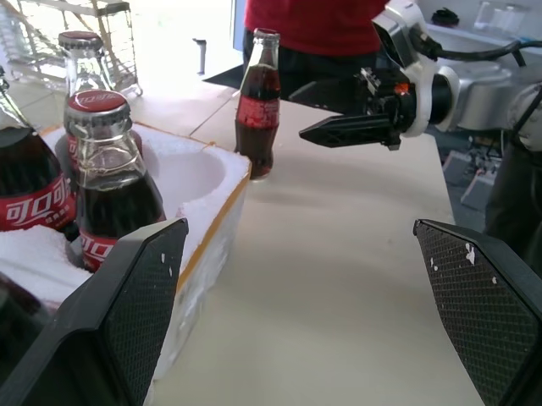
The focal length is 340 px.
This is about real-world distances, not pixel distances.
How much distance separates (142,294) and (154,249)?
1.1cm

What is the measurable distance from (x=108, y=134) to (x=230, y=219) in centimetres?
13.4

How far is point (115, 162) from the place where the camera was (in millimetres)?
171

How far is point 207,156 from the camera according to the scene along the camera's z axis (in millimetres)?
286

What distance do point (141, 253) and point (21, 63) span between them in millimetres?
657

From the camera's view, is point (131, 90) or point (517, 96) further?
point (131, 90)

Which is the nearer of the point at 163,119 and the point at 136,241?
the point at 136,241

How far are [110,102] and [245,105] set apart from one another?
0.812 ft

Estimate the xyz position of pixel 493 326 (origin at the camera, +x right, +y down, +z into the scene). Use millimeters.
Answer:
(45, 25, 67)

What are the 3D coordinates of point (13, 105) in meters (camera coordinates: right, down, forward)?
(-0.144, -0.056, 0.186)

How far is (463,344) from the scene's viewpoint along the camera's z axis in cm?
7.8

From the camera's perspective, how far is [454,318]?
8.1cm

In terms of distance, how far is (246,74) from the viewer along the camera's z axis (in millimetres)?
386

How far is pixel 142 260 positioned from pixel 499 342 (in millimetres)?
74

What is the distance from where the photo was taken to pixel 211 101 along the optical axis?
0.62m

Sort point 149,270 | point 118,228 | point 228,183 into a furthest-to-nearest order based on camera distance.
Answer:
point 228,183, point 118,228, point 149,270

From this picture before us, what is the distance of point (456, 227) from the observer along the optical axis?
0.285 feet

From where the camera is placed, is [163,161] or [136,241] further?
[163,161]

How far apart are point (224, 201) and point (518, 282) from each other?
7.80 inches

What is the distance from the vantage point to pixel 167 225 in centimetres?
9.2

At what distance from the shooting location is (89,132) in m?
0.16

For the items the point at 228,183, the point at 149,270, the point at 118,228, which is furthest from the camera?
the point at 228,183

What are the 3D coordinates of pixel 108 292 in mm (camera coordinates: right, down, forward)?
(-30, 16, 61)
